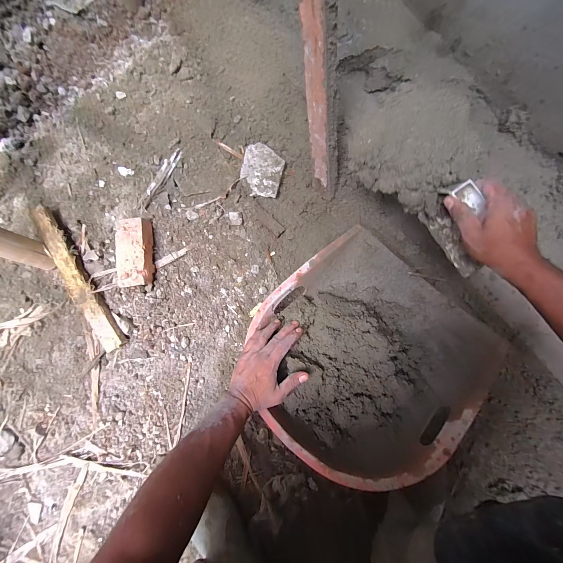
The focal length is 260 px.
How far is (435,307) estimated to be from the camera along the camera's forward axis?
54.8 centimetres

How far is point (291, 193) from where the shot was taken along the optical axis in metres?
0.65

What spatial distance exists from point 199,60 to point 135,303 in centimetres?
67.0

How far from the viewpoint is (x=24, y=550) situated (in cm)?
58.4

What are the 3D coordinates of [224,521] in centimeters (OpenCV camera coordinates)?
(-11.4, 48.2, 51.6)

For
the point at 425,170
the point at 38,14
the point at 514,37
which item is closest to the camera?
the point at 425,170

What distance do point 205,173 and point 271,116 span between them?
224 millimetres

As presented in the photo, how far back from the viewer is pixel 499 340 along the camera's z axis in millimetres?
502

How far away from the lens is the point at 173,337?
63.8cm

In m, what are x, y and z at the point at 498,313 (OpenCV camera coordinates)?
(0.472, 0.070, 0.557)

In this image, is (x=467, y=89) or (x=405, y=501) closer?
(x=405, y=501)

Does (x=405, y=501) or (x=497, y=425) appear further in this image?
(x=497, y=425)

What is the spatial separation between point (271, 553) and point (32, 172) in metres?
1.09

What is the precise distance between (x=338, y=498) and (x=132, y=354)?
0.58 m

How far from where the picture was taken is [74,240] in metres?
0.65

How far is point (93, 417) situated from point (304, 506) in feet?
1.73

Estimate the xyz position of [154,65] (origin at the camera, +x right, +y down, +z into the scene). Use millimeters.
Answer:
(-346, -588, 697)

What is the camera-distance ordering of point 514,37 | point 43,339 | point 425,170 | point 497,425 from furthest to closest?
point 43,339
point 497,425
point 514,37
point 425,170

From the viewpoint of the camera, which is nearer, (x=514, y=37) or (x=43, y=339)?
(x=514, y=37)

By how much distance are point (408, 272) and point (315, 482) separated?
50.0cm

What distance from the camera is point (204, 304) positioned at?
0.65 metres

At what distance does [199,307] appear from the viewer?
64.3cm

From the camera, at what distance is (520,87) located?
520 mm
